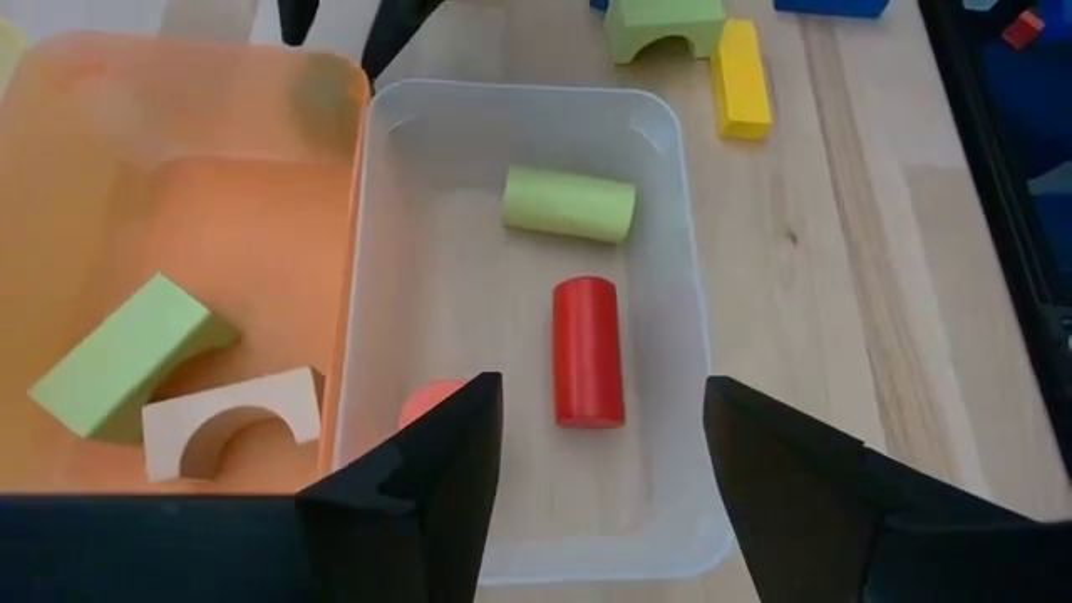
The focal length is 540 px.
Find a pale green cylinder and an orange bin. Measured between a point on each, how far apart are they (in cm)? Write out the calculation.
Pale green cylinder: pixel (570, 205), depth ≈ 24.9 cm
Orange bin: pixel (101, 218), depth ≈ 23.8 cm
Offset across the image ≈ 20.8 cm
Depth offset = 24.9 - 23.8 = 1.1 cm
Total distance = √(offset across the image² + depth offset²) = √(20.8² + 1.1²) = 20.8 cm
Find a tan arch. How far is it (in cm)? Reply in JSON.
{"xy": [230, 426], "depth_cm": 21.2}
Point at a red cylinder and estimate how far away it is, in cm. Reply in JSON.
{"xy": [587, 352], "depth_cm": 22.8}
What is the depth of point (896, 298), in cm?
28.1
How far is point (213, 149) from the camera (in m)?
0.266
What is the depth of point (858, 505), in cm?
6.0
